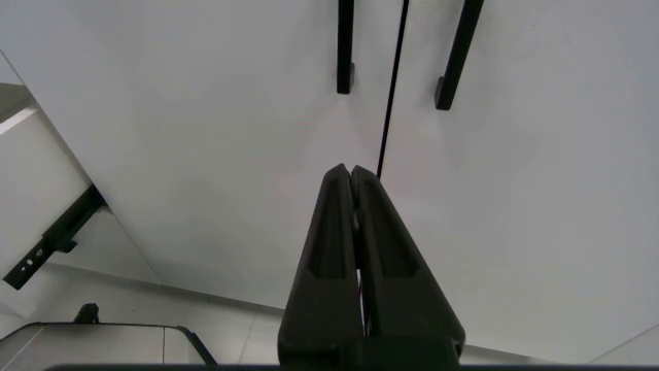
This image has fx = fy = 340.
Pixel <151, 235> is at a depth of 52.4 cm.
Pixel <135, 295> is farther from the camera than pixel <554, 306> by 30.5 cm.
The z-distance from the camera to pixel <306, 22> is 24.0 cm.
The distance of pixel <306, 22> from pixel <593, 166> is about 26.6 cm.
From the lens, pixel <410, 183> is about 33.5 cm away.
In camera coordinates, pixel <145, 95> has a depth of 31.5 cm.
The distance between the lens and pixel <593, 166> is 28.2 cm.
